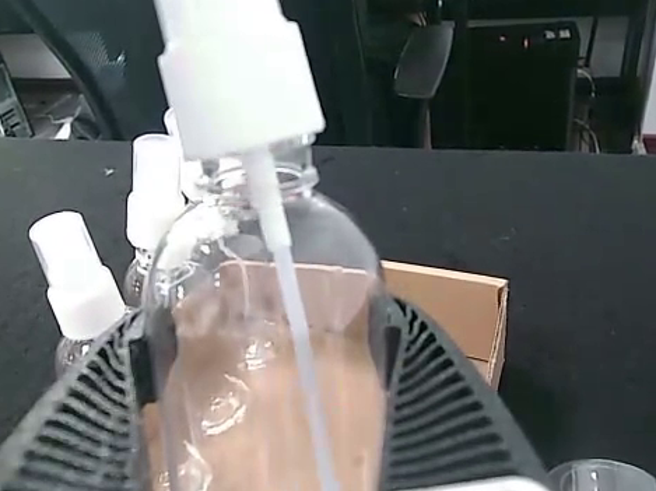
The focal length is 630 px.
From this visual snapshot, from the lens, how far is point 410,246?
381mm

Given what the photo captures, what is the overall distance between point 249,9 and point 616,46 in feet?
5.767

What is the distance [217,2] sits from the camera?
3.80 inches

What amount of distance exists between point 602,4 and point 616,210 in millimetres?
1398

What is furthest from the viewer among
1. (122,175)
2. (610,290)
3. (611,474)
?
(122,175)

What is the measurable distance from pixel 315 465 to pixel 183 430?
0.025 metres

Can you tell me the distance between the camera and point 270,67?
0.099 metres

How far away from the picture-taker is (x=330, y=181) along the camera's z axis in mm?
449

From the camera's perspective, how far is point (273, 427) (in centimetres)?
11.6

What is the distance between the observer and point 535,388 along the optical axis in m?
0.296

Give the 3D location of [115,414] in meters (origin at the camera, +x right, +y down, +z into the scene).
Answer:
(-0.033, 0.026, 0.099)

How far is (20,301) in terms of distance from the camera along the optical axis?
1.271 feet

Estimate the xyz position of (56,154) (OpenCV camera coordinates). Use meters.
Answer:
(-0.233, -0.078, 0.532)

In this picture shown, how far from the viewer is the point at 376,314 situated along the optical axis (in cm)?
12.0

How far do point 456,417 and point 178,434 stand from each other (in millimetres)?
52

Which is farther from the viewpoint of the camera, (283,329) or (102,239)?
(102,239)

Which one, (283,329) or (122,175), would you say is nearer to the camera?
(283,329)
